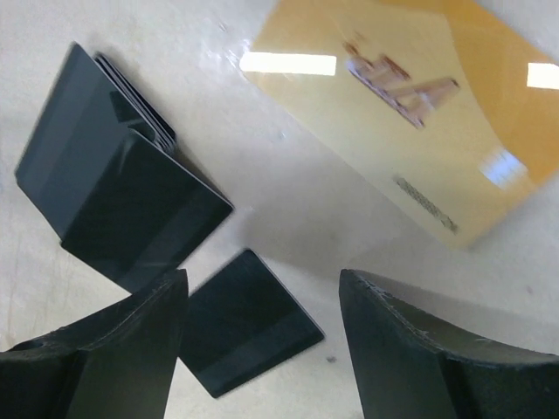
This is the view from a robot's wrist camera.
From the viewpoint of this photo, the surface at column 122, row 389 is 8 cm away.
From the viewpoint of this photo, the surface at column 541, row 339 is 13 cm away.
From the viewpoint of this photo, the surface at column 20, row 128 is 20 cm away.
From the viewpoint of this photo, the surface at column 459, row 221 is 12 cm away.
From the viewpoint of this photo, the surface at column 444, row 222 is 12 cm away.
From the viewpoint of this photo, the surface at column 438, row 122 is 11 cm away.
